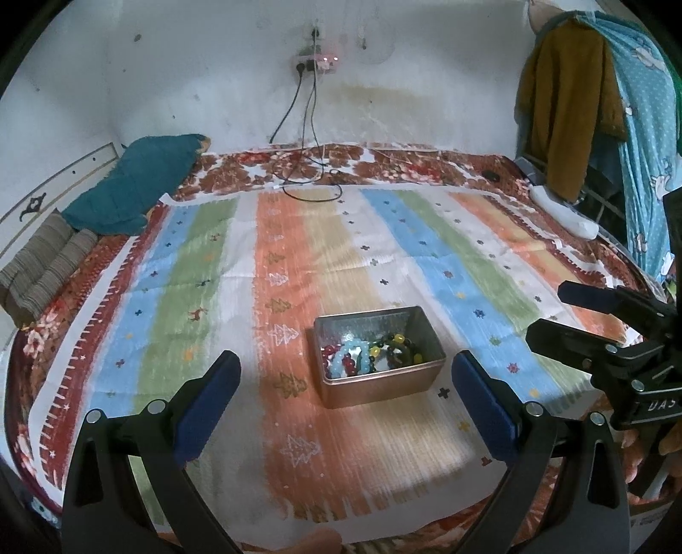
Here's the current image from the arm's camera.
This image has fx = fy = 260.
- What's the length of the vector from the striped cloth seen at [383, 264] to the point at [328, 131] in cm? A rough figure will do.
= 80
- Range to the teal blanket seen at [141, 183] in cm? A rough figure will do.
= 60
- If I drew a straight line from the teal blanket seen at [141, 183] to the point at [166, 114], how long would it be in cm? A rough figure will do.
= 45
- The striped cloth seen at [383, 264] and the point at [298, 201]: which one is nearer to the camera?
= striped cloth seen at [383, 264]
